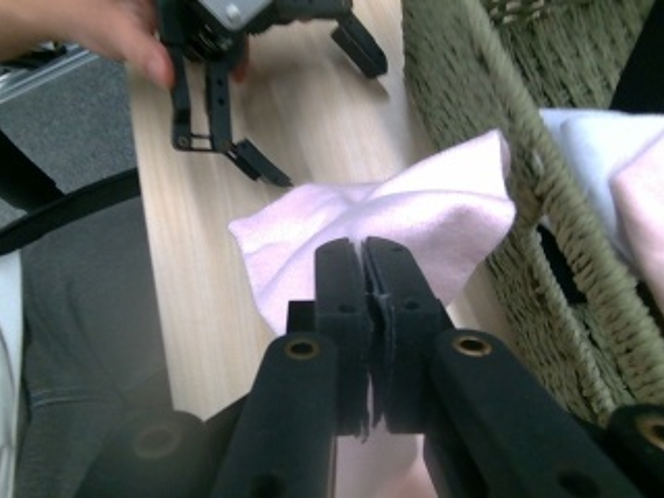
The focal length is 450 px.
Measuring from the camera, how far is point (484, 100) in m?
0.171

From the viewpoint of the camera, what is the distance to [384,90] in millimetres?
295

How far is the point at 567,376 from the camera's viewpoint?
178 mm

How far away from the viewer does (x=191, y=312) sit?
275 mm

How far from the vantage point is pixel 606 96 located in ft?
0.849

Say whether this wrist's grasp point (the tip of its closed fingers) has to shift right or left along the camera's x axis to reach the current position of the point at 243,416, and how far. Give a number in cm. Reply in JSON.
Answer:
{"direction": "left", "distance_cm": 1.7}

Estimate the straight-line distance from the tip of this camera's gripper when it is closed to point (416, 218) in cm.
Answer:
2.4

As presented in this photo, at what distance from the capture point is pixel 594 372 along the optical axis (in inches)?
6.26

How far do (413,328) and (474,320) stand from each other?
17.5 cm

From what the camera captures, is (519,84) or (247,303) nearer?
(519,84)

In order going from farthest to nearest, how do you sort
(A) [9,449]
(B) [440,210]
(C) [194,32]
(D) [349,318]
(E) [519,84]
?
1. (A) [9,449]
2. (C) [194,32]
3. (E) [519,84]
4. (B) [440,210]
5. (D) [349,318]

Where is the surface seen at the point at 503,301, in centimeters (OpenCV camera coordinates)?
(8.8, 2.7, 23.4)

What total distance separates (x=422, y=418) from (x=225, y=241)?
0.224m

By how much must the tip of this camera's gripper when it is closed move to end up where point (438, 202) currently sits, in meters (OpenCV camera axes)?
(0.023, -0.019, 0.008)

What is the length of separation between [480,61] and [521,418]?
14.3 centimetres

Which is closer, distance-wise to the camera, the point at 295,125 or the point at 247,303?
the point at 247,303

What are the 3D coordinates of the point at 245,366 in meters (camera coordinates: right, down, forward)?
(-0.050, 0.067, 0.258)

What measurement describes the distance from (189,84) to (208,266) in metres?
0.117

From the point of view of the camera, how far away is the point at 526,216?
0.168 m

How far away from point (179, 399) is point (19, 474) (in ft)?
0.544

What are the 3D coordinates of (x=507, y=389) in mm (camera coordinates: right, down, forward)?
(23, 19, 61)

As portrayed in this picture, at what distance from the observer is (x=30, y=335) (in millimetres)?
366

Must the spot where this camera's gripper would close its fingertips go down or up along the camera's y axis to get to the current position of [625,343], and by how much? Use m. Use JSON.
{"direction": "down", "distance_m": 0.020}

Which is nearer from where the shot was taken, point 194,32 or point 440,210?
point 440,210

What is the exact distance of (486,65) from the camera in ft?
0.522

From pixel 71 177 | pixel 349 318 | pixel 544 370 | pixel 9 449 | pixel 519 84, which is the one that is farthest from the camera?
pixel 71 177

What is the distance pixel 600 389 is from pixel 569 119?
4.97 inches
